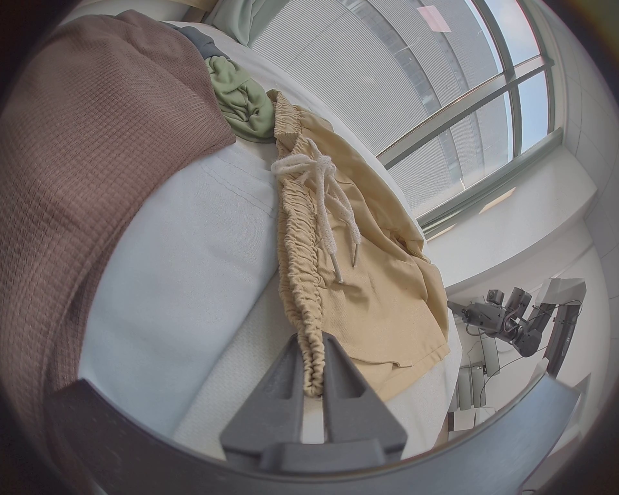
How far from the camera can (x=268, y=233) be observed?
103 millimetres

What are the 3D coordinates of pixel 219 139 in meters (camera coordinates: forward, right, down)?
(0.093, -0.061, -0.075)

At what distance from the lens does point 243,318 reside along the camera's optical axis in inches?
2.99

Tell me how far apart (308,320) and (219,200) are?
8.0 centimetres

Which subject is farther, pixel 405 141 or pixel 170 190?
pixel 405 141

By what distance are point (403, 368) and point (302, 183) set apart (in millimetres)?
207

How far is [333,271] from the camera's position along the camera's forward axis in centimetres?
11.0

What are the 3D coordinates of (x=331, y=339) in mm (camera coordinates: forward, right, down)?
(76, 11, 45)

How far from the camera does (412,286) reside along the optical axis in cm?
24.4

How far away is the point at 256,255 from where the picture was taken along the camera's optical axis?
0.302 feet

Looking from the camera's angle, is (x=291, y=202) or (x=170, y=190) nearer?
(x=170, y=190)

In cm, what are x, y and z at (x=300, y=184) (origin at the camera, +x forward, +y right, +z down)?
(12.1, -0.7, -4.8)

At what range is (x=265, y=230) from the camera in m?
0.10

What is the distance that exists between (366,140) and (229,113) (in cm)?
135.4

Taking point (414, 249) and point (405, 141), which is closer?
point (414, 249)

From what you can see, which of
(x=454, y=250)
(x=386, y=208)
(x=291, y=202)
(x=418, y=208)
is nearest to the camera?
(x=291, y=202)

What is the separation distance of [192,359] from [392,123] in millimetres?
1546

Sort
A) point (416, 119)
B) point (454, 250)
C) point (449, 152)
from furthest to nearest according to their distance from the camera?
point (454, 250), point (449, 152), point (416, 119)

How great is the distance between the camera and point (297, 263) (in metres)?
0.09

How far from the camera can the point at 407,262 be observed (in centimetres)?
23.7

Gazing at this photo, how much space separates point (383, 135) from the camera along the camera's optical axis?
110.2 centimetres
